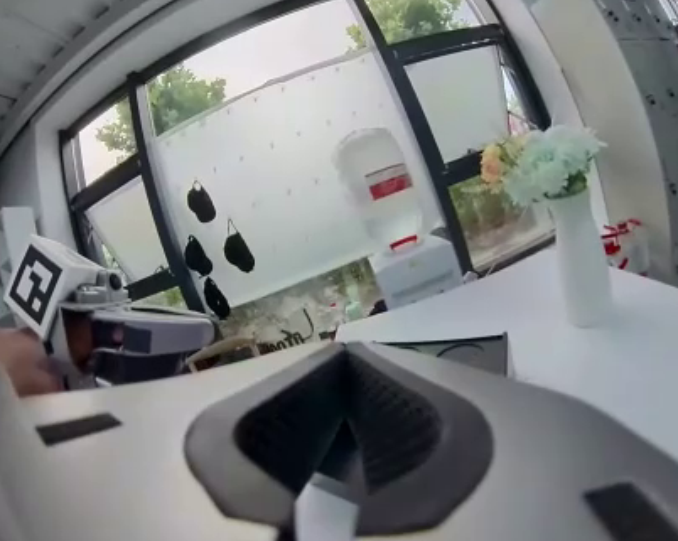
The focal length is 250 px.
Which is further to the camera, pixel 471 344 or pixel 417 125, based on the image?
pixel 417 125

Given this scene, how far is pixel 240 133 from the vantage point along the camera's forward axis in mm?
1385

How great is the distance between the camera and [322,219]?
1.512 meters

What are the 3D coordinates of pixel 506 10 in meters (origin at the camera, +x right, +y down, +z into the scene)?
(1.163, -1.675, 0.944)

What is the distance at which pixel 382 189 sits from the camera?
872mm

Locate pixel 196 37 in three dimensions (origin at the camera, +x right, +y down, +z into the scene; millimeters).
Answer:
(-1040, -1575, 1171)

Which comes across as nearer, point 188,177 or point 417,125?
point 417,125

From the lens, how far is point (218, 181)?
1460mm

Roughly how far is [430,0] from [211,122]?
1840mm

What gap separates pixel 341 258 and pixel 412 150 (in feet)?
2.612

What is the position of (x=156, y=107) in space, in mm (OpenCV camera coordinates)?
(-1344, -1106, 1341)

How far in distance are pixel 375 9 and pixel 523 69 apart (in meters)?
1.136

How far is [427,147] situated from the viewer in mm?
1292

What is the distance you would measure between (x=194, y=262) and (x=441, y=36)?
222.7 centimetres

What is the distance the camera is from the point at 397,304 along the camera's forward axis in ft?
3.070

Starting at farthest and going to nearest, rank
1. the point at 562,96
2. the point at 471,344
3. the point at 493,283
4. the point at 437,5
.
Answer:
the point at 437,5 > the point at 562,96 > the point at 493,283 > the point at 471,344

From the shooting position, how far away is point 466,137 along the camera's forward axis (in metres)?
1.424

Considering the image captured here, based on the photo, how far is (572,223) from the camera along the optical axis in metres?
0.321

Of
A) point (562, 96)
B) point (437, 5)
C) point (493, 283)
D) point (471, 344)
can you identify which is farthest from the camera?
point (437, 5)

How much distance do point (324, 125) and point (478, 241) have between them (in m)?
1.305

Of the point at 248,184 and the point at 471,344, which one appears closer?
the point at 471,344

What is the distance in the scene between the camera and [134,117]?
4.182ft

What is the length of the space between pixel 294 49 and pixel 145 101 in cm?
116.1
